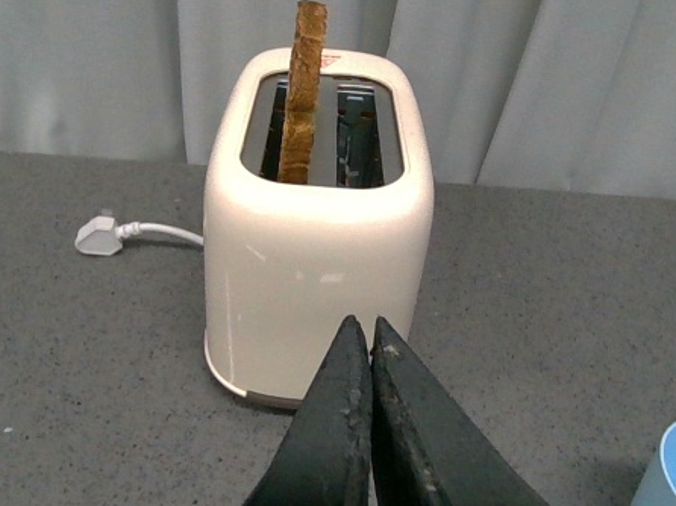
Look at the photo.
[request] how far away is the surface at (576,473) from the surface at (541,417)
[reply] 0.042 m
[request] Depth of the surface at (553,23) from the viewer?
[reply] 0.521 m
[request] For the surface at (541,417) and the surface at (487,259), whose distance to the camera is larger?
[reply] The surface at (487,259)
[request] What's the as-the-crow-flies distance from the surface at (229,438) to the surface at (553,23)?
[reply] 0.427 m
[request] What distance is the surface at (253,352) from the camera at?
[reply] 0.361 m
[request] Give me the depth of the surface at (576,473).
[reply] 0.386 m
